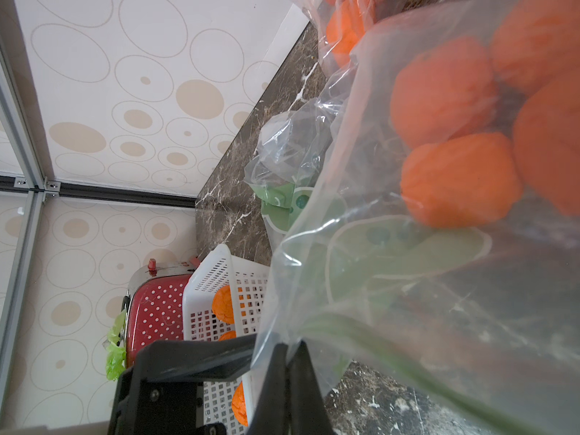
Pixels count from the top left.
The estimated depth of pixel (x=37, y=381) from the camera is 57.3 centimeters.
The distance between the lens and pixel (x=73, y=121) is 54.7 centimeters.
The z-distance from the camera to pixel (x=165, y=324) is 57.5 centimeters.
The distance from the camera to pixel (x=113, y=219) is 78.2 centimeters.
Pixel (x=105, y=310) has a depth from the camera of 68.9 centimeters.
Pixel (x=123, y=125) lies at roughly 58.2 centimeters from the camera.
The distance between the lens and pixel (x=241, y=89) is 55.6 centimeters.
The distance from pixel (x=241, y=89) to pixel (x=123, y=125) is 29.9 centimeters.
